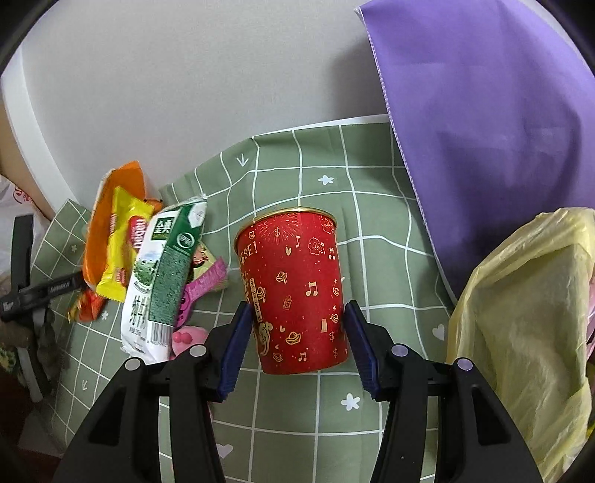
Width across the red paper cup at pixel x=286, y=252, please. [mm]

approx. 51 mm

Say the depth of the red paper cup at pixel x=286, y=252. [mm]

approx. 111 mm

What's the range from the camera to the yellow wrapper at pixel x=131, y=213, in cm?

approx. 20.9 cm

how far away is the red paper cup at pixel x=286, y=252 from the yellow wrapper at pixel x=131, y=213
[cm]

approx. 21.1 cm

